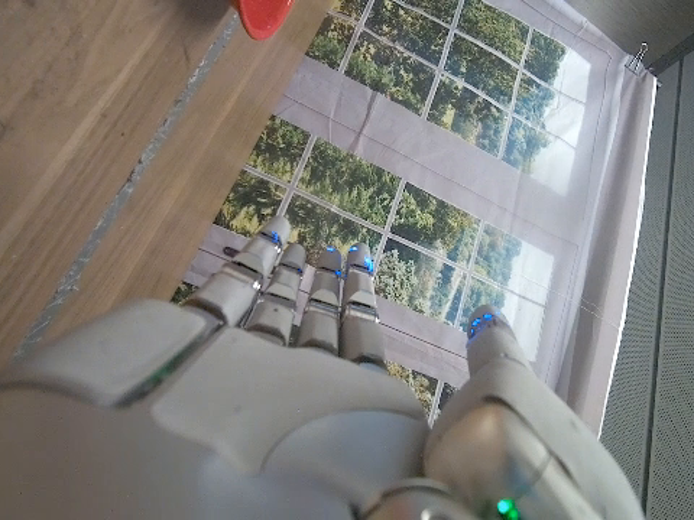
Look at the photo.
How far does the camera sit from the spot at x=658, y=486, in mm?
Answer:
Roughly 963 millimeters from the viewpoint.
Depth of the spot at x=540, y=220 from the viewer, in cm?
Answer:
The spot at x=540, y=220 sits about 71.3 centimeters away.
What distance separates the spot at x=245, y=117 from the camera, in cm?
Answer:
I'd estimate 51.3 centimeters.
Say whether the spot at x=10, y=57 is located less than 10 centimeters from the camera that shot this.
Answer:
No
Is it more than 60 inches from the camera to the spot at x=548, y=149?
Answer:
No
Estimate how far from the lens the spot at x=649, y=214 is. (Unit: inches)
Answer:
The spot at x=649, y=214 sits about 53.6 inches away.
